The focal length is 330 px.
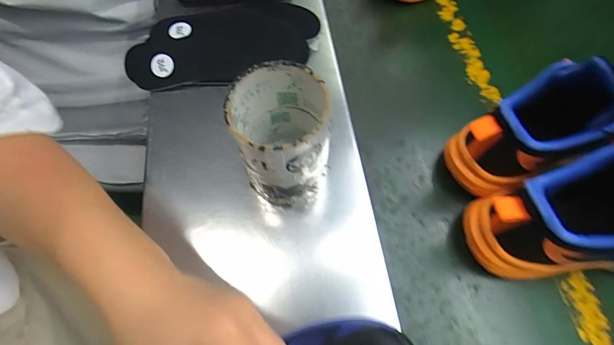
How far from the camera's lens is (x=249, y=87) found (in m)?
0.282

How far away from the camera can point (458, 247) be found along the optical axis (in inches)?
13.60

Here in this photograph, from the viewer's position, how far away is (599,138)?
28.3cm

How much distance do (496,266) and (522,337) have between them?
0.069 meters

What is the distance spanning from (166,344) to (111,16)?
767 mm

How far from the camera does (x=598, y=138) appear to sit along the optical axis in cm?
28.3

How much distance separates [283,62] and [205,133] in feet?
0.546

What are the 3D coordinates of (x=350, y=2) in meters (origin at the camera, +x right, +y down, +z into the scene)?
(0.066, -0.260, 0.506)

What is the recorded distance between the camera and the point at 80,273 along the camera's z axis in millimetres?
182

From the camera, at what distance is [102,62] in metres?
0.762

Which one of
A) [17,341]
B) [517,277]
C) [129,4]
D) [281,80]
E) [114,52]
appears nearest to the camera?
[17,341]

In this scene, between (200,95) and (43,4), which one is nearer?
(200,95)

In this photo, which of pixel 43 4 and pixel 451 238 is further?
pixel 43 4

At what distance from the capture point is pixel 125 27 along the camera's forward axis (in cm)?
71.4

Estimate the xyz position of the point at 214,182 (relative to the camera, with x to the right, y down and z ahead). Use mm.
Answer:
(-101, 11, 365)

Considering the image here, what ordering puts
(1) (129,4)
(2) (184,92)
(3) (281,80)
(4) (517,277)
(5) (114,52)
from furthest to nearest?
(5) (114,52)
(1) (129,4)
(2) (184,92)
(4) (517,277)
(3) (281,80)

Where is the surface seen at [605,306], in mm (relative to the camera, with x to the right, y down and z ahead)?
(287, 129, 320)

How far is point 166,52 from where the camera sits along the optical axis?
41.4 cm

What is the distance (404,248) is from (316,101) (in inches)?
6.97

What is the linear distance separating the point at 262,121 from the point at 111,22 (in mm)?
590

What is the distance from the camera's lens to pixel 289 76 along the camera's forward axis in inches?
11.20

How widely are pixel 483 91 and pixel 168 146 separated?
0.403 metres

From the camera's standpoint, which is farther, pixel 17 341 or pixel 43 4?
pixel 43 4
